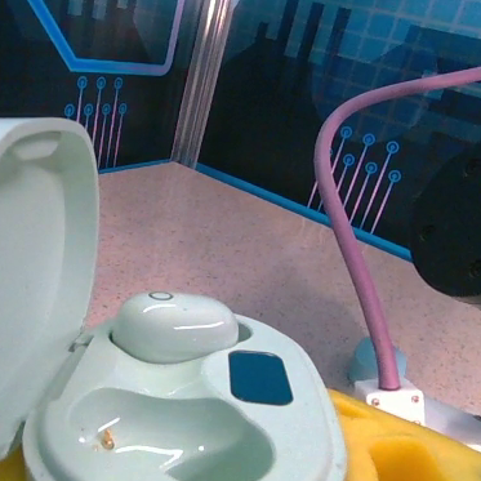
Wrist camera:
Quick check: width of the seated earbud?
0.5 in
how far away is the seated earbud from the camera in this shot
3.1 in
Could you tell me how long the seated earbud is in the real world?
0.8 in
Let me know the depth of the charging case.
2.4 in
